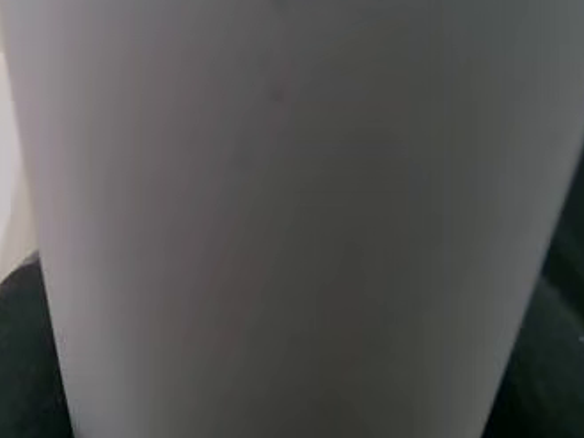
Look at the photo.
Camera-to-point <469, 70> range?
The depth is 5.3 centimeters.
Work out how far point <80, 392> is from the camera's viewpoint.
The camera is 5.7 centimeters from point <80, 392>.
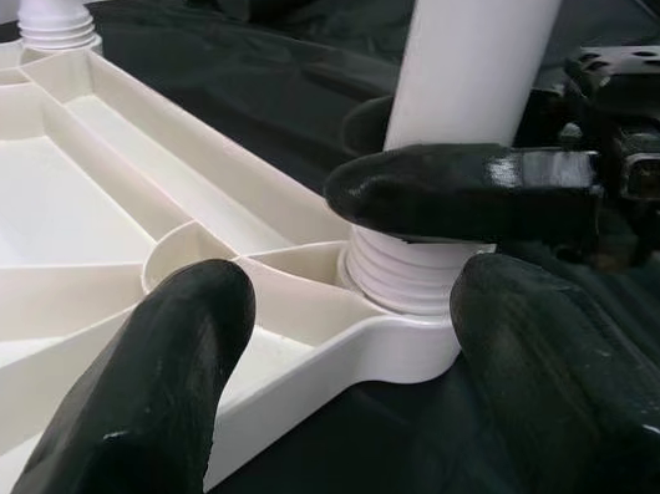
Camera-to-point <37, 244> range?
The depth is 22.1 centimeters.
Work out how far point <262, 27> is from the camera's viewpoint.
The camera is 50.8 centimeters from point <262, 27>.
